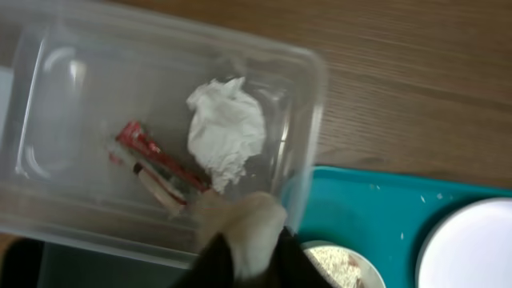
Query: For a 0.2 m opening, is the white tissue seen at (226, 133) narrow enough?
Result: yes
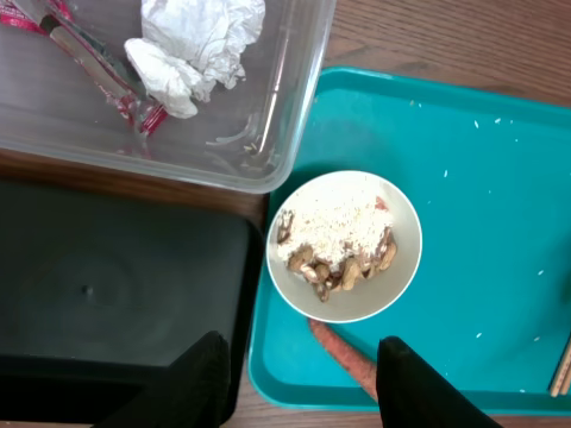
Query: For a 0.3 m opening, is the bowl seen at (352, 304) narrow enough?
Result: yes
